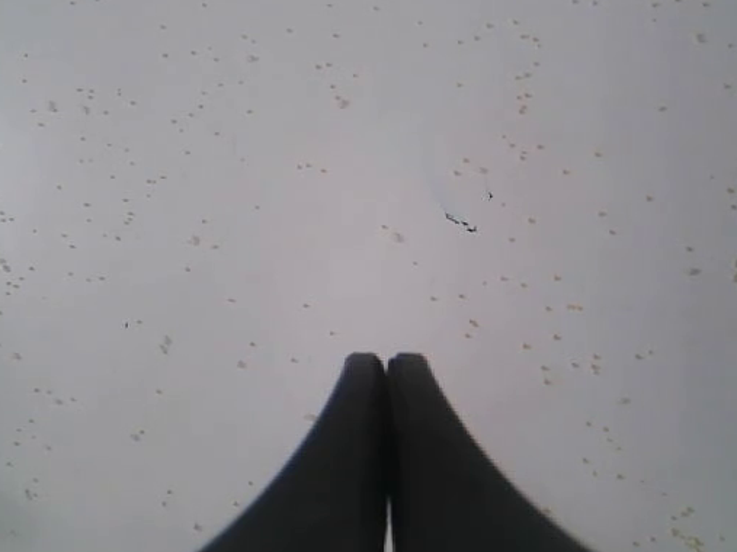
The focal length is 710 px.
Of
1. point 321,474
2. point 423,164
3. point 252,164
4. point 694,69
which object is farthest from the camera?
point 252,164

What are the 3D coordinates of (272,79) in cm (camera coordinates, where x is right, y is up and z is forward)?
(-4.4, 9.0, 32.3)

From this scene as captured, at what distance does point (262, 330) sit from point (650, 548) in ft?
0.574

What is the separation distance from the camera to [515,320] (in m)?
0.287

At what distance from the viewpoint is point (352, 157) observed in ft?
1.015

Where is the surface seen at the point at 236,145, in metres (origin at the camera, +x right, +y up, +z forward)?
(-0.061, 0.060, 0.328)

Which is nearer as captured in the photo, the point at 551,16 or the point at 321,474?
the point at 321,474

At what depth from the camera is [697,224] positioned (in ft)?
0.871

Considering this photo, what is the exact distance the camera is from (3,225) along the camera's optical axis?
1.212 ft

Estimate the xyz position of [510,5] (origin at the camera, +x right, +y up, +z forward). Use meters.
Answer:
(0.059, 0.112, 0.289)

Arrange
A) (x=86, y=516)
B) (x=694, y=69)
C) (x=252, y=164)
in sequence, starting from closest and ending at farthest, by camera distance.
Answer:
(x=694, y=69) < (x=252, y=164) < (x=86, y=516)

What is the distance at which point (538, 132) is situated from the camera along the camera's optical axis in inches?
11.20

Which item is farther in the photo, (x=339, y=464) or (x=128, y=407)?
(x=128, y=407)

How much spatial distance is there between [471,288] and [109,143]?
192 mm

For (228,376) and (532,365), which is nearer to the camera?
(532,365)

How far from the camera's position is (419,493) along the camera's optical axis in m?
0.079

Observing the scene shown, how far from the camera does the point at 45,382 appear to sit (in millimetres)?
359

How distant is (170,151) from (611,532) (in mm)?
248

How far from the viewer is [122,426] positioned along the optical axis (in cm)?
34.4

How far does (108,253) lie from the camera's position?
34.9 centimetres

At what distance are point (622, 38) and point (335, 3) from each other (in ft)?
0.409

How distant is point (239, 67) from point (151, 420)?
168mm

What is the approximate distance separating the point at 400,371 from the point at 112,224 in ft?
0.898
